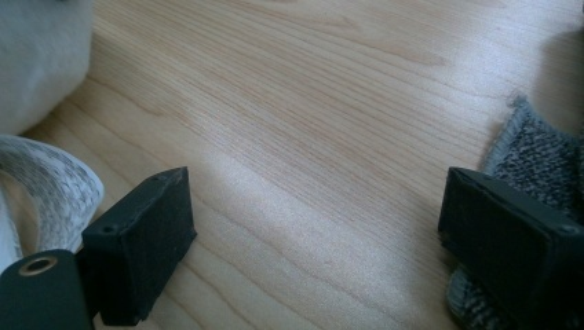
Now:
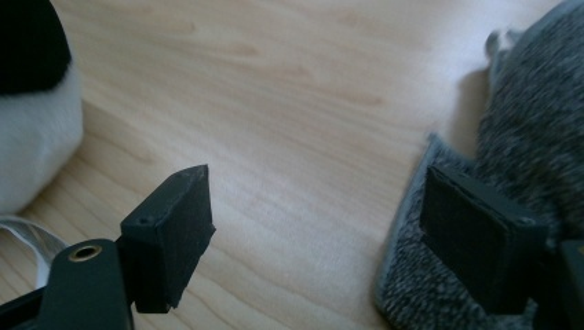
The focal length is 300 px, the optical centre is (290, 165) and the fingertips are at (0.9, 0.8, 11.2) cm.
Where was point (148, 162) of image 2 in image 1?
[157, 115]
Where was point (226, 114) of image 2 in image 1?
[255, 66]
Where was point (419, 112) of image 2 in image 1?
[494, 76]
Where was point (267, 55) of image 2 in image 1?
[307, 2]
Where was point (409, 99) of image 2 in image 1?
[481, 62]
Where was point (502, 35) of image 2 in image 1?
out of view
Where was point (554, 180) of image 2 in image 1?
out of view
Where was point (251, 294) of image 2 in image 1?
[280, 287]
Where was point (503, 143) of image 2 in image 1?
out of view
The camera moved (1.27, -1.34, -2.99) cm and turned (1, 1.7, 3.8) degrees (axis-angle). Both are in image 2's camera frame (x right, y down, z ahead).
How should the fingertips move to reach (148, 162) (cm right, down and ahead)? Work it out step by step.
In image 1: (157, 115)
Lens distortion: small
Without the rotation = (157, 115) rotated by (-1, -1.7, -3.8) degrees = (144, 129)
Shift in y = 129 − 162 = -33 px
Pixels from centre = 129 − 165 = -36 px
Depth = (focal length × move down − pixels from centre × move ahead) ÷ shift = (300 × (-1.34) − (-36) × (-2.99)) ÷ (-33) = (-402 − 107.64) ÷ (-33) = -509.64 ÷ (-33) = 15.4 cm
Right of the camera = (x − centre x) × depth ÷ focal length = (148 − 290) × 15.4 ÷ 300 = -7.3 cm
Down from the camera = (y − centre y) × depth ÷ focal length = (162 − 165) × 15.4 ÷ 300 = -0.2 cm
Offset = (right, down, depth) − fingertips = (-7.3, -0.2, 15.4) − (0.9, 0.8, 11.2) = (-8.2, -1.0, 4.2) cm
Between the fingers? no
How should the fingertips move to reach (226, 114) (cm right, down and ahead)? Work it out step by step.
In image 1: (255, 66)
Lens distortion: small
Without the rotation = (255, 66) rotated by (-1, -1.7, -3.8) degrees = (240, 74)
Shift in y = 74 − 114 = -40 px
Pixels from centre = 74 − 165 = -91 px
Depth = (focal length × move down − pixels from centre × move ahead) ÷ shift = (300 × (-1.34) − (-91) × (-2.99)) ÷ (-40) = (-402 − 272.09) ÷ (-40) = -674.09 ÷ (-40) = 16.9 cm
Right of the camera = (x − centre x) × depth ÷ focal length = (226 − 290) × 16.9 ÷ 300 = -3.6 cm
Down from the camera = (y − centre y) × depth ÷ focal length = (114 − 165) × 16.9 ÷ 300 = -2.9 cm
Offset = (right, down, depth) − fingertips = (-3.6, -2.9, 16.9) − (0.9, 0.8, 11.2) = (-4.5, -3.7, 5.7) cm
Between the fingers? no
